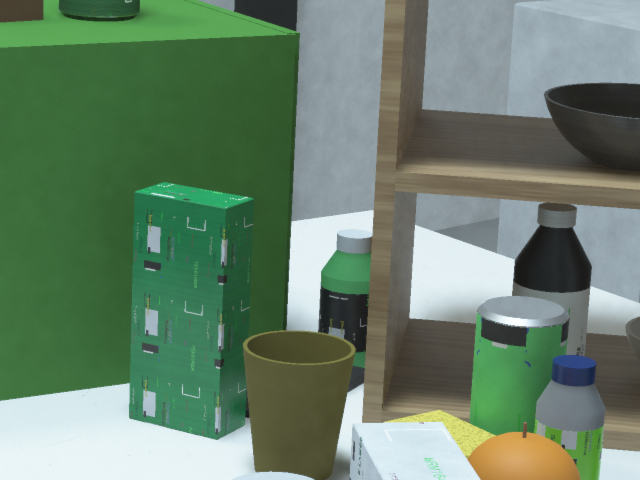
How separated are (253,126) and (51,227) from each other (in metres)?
0.19

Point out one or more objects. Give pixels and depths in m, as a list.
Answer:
- can (514,360): 1.456 m
- box (190,308): 1.523 m

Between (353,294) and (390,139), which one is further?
(353,294)

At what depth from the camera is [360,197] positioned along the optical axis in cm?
553.3

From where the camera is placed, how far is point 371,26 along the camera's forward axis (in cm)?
542.0

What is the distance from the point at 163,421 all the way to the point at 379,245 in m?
0.21

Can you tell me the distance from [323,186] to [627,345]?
367.5cm

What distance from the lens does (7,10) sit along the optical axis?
1.64 metres

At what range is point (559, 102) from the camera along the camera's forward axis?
1.62 meters

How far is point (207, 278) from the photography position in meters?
1.51

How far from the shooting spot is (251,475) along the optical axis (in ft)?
4.65

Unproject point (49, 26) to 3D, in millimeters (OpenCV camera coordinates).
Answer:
(-214, -169, 1632)

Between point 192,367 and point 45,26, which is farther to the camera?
point 45,26

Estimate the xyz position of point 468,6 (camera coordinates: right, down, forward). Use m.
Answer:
(0.408, -0.641, 5.669)

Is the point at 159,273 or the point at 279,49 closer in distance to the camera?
the point at 159,273

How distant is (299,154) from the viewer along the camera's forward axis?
5337mm

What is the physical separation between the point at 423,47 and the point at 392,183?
0.23 m

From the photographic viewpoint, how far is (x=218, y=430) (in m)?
1.53
